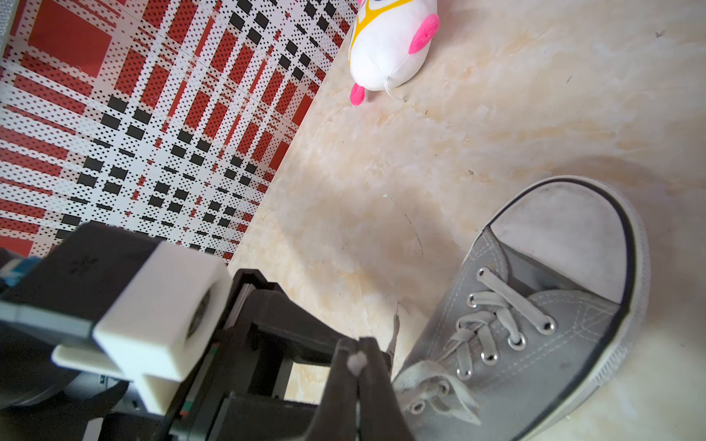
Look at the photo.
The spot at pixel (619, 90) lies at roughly 17 centimetres from the camera.
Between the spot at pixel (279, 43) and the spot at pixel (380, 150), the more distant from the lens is the spot at pixel (279, 43).
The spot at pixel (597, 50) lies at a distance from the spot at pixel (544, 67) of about 3 centimetres.
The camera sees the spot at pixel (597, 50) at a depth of 18 centimetres.
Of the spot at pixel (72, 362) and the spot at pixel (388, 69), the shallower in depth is the spot at pixel (72, 362).
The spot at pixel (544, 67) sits 21 centimetres from the camera.
